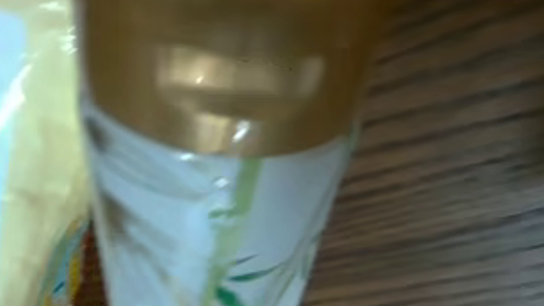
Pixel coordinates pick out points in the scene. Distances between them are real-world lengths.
Q: Please determine how far apart the spot at (114, 139) and the spot at (299, 102) are. Answer in a sentence.
A: The estimated distance from the spot at (299, 102) to the spot at (114, 139) is 2.8 centimetres.
Q: Depth of the spot at (130, 230) from the viewer? Answer in a sentence.
A: From where the picture was taken, the spot at (130, 230) is about 9.2 centimetres away.
Q: Tell me the distance from the viewpoint to the spot at (116, 232). Answer in a sentence.
A: From where the picture was taken, the spot at (116, 232) is about 9.4 centimetres away.
Q: how far between the spot at (317, 132) and the spot at (249, 148)
Answer in a sentence.
A: The real-world distance between the spot at (317, 132) and the spot at (249, 148) is approximately 1.0 centimetres.
Q: How far off is the spot at (125, 84) from whoever took this picture? Answer in a sentence.
A: The z-distance from the camera to the spot at (125, 84) is 8.0 centimetres.
